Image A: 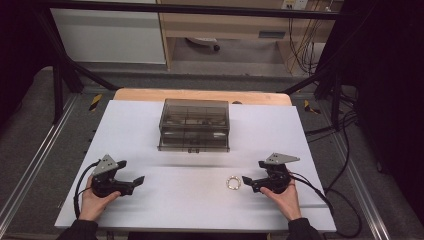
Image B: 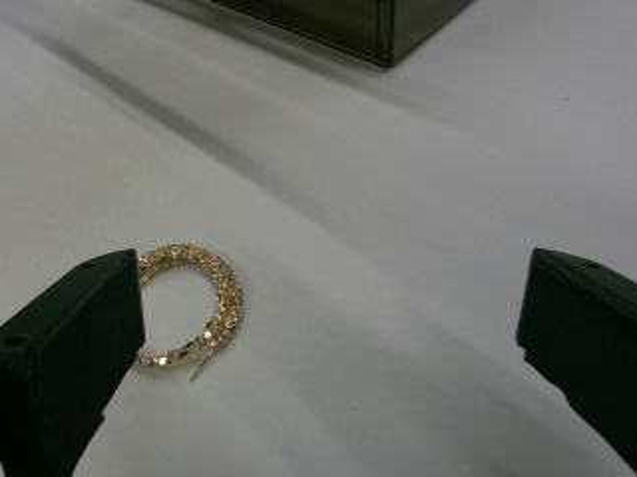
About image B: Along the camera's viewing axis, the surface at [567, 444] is four inches out.
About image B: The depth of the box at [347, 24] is eight inches.
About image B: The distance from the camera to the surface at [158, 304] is six inches.
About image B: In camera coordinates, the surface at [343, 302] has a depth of six inches.
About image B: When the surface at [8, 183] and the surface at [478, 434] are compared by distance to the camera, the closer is the surface at [478, 434].
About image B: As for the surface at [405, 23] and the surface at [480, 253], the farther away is the surface at [405, 23].
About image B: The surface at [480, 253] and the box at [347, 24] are five inches apart.
